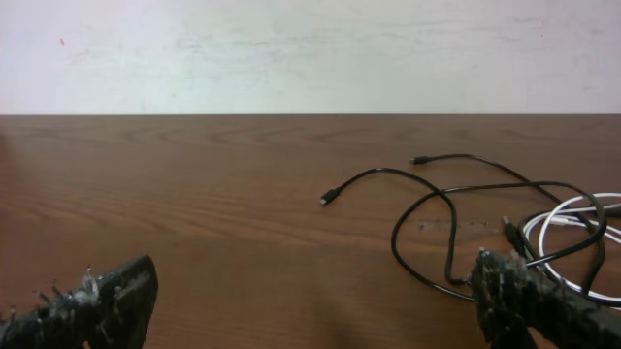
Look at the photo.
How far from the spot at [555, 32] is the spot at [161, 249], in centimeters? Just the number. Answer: 62.8
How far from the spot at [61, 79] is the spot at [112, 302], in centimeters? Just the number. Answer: 84.0
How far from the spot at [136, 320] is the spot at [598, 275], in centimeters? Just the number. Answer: 35.5
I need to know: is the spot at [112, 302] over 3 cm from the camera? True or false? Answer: True
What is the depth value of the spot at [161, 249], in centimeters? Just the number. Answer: 34.5
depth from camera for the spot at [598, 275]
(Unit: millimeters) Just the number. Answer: 270
